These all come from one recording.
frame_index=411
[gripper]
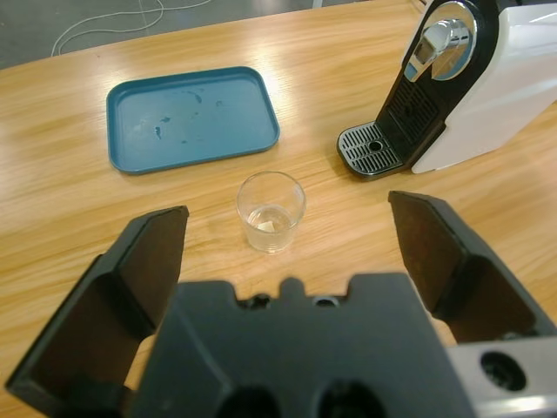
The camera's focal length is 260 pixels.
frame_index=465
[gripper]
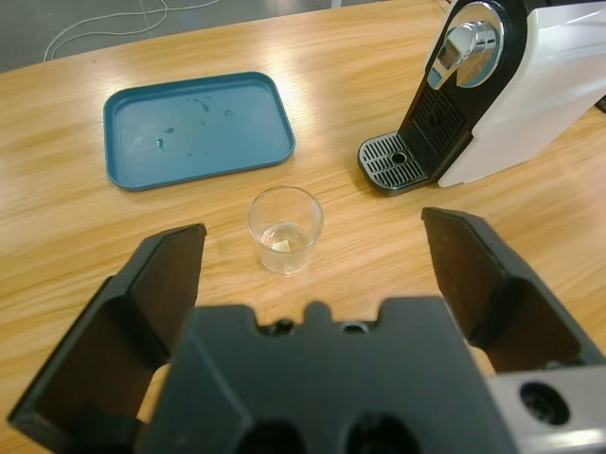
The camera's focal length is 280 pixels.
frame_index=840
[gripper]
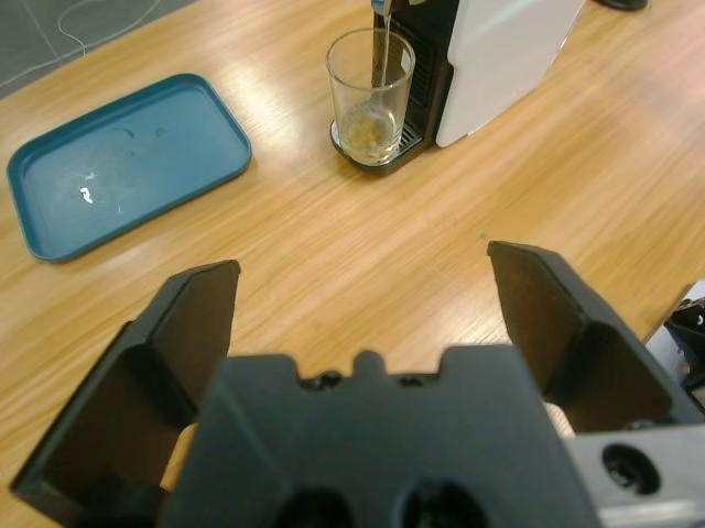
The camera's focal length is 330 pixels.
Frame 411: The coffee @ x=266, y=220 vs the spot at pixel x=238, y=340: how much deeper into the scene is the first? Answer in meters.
0.295 m

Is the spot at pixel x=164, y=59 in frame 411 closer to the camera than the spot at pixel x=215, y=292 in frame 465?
no

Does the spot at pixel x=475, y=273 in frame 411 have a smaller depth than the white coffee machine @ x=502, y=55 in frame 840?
yes

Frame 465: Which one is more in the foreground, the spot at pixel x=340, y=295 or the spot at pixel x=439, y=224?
the spot at pixel x=439, y=224

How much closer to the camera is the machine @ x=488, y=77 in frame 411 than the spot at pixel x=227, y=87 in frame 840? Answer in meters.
0.171 m

